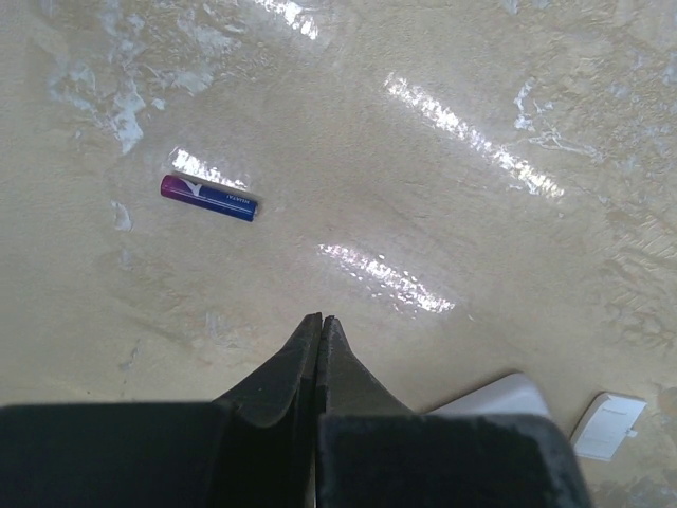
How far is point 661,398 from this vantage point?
24.8 centimetres

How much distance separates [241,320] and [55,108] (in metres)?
0.128

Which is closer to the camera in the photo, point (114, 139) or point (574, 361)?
point (114, 139)

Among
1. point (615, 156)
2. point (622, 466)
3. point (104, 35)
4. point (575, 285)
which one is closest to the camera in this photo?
point (104, 35)

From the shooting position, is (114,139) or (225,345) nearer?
(114,139)

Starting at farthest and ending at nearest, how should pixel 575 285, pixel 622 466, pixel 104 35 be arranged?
pixel 622 466 > pixel 575 285 > pixel 104 35

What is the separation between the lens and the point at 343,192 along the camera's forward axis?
195mm

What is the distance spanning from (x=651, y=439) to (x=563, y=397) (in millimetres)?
73

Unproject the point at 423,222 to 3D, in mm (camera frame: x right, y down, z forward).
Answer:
(38, -17, 202)

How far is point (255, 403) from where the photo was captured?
0.074 metres

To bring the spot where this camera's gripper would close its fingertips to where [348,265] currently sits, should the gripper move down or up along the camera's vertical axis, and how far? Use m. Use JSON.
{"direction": "up", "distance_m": 0.021}

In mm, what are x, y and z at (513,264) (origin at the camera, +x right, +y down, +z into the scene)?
(87, 3, 212)

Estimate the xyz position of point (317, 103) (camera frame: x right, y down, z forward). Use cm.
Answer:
(-1.2, -6.7, 18.0)

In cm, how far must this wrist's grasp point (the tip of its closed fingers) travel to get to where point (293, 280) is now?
6.7

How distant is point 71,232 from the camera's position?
0.650 feet

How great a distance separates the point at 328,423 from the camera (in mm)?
34

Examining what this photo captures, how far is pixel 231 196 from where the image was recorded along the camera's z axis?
18.7cm

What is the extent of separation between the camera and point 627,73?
179 mm

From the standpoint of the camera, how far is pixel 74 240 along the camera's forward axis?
200 mm

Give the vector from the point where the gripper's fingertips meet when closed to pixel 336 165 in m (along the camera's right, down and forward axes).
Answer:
(0.004, -0.067, 0.042)

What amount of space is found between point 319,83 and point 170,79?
6.4cm

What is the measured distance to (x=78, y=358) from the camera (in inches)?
8.84

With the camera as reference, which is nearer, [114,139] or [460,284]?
[114,139]

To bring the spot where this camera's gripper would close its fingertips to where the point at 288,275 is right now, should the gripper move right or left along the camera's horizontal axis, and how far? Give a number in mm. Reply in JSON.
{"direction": "left", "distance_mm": 21}

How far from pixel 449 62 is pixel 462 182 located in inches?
2.08

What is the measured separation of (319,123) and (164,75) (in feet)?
0.225

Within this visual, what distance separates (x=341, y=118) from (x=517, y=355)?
16.2 cm
